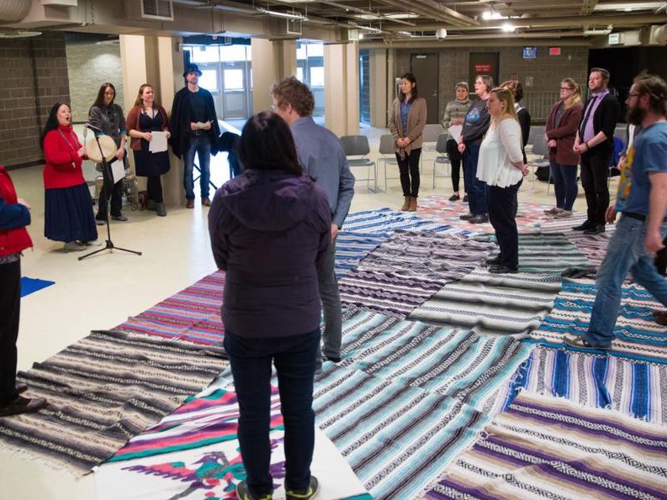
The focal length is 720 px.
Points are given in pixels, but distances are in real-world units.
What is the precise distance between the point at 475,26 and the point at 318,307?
10.7 m

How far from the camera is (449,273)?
5.68 m

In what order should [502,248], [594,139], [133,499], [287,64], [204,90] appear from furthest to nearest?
[287,64] > [204,90] > [594,139] > [502,248] > [133,499]

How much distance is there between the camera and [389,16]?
10915mm

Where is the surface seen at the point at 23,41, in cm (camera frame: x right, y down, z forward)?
(-526, -354, 1218)

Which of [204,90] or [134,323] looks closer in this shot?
[134,323]

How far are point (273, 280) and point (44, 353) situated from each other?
2544 millimetres

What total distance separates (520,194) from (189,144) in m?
4.19

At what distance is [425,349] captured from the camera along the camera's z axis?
4.26 meters

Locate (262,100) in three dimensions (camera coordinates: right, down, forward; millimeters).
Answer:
(-1170, -2473, 11887)

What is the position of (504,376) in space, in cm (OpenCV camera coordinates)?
(92, 69, 386)

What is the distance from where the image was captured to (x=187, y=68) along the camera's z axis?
8556mm

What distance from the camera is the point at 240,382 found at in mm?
2476

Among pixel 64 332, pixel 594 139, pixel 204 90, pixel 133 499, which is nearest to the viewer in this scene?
pixel 133 499

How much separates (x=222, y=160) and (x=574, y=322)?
32.4 ft

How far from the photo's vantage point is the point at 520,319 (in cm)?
470

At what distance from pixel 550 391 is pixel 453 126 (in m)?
4.85

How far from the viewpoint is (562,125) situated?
728cm

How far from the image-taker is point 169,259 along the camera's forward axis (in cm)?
641

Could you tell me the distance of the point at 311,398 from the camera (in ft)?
8.38

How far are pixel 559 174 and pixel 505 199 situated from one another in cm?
253

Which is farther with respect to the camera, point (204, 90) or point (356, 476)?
point (204, 90)

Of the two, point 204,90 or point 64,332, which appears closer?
point 64,332
